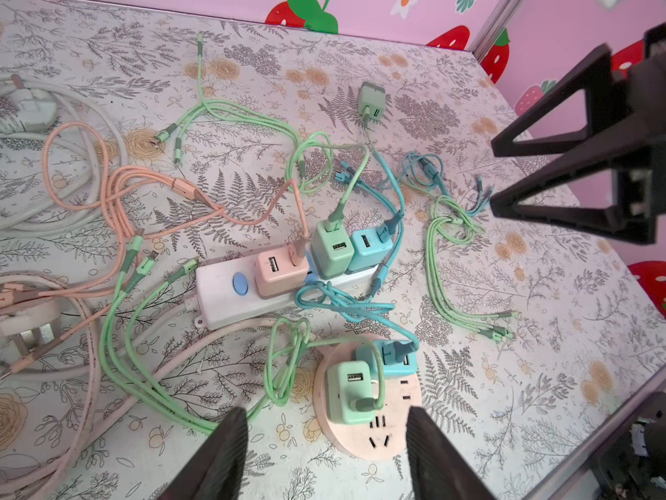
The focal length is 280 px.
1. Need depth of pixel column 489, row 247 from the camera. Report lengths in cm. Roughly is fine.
43 cm
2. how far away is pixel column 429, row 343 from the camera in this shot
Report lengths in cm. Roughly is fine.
33 cm
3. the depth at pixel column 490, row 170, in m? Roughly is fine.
0.52 m
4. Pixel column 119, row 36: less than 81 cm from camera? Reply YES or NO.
YES
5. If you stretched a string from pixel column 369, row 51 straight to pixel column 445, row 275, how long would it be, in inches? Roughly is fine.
18 in
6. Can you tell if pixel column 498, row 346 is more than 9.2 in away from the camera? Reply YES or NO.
YES
